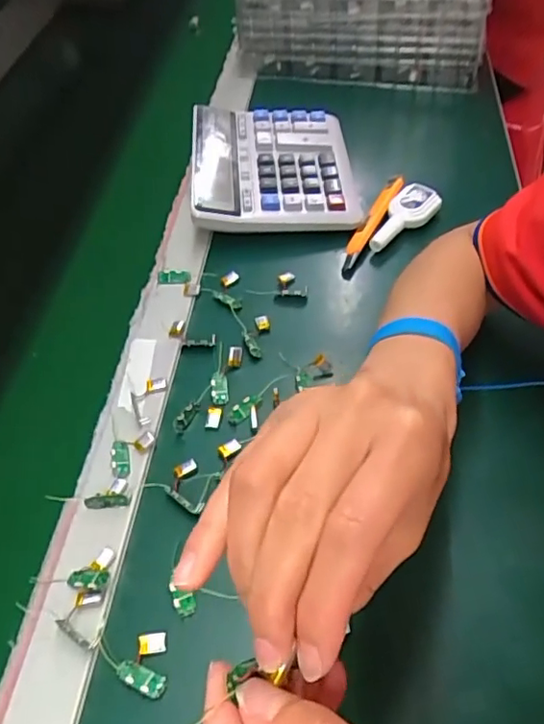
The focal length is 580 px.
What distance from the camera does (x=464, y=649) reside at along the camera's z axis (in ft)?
1.059

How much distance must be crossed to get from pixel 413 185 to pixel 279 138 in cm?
14.8

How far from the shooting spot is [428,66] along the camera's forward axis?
664 millimetres

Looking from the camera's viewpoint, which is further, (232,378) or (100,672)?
(232,378)

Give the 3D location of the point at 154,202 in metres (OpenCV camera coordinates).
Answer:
(-0.240, -0.329, 1.217)

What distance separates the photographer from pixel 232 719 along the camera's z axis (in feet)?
0.568

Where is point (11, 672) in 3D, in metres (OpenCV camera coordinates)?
(-0.145, 0.174, 0.339)

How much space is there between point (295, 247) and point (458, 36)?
33.5 cm

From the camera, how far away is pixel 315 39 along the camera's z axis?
67.9 centimetres

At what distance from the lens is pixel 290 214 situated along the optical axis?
0.525 meters

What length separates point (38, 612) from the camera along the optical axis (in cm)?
35.6

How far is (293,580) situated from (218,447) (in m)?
0.242

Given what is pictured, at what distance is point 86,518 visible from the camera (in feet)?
1.292

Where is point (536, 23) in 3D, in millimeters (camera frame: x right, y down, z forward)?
(464, -594, 983)

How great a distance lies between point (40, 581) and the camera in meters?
0.369

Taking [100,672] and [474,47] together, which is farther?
[474,47]

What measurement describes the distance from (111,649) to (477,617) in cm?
21.0

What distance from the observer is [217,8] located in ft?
2.639

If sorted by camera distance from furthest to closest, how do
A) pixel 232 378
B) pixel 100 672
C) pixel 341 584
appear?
pixel 232 378
pixel 100 672
pixel 341 584

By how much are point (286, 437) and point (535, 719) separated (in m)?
0.238

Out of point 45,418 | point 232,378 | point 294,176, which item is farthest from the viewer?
point 45,418

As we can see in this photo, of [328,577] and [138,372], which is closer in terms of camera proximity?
[328,577]

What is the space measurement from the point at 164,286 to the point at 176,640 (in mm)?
287
